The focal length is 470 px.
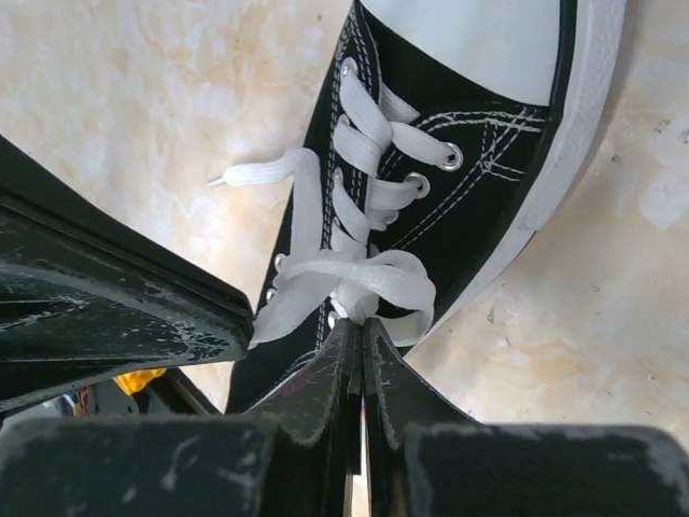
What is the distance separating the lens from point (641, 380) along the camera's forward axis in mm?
152

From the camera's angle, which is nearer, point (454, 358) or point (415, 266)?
point (415, 266)

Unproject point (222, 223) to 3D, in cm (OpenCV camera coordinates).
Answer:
(-6.8, -1.9, 26.4)

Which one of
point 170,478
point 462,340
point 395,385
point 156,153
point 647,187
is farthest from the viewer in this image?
point 156,153

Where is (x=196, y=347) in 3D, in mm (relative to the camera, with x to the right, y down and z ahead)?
(-35, 21, 113)

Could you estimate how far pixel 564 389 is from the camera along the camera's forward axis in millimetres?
169

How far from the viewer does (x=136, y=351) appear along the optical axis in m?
0.113

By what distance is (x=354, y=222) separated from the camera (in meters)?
0.149

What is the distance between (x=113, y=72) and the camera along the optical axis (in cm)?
29.2

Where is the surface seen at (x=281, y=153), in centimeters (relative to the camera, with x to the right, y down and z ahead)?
(-3.0, -5.0, 22.5)

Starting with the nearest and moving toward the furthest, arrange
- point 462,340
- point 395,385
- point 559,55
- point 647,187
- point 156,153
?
point 395,385 < point 559,55 < point 647,187 < point 462,340 < point 156,153

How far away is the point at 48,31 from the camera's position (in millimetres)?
325

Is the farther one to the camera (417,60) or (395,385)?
(417,60)

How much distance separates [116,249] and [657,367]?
0.538ft

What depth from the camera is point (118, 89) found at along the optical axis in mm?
293

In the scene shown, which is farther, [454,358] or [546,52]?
[454,358]

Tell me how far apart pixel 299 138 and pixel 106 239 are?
0.424 ft

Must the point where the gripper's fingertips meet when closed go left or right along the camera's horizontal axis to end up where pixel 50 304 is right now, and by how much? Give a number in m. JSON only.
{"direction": "left", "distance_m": 0.067}

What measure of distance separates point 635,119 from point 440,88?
61 millimetres

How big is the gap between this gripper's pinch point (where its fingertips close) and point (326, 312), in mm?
33

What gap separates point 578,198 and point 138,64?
9.89 inches

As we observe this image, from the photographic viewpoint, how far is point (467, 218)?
0.147 meters

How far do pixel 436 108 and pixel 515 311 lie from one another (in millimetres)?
85

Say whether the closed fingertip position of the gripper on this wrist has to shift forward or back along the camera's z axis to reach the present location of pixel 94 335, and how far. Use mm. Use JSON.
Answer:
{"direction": "back", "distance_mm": 40}

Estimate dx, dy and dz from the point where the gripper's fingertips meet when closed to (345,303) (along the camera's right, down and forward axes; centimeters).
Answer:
(-0.5, -0.8, -1.0)

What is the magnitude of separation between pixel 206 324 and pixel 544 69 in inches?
4.19

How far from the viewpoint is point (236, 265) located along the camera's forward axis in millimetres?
267
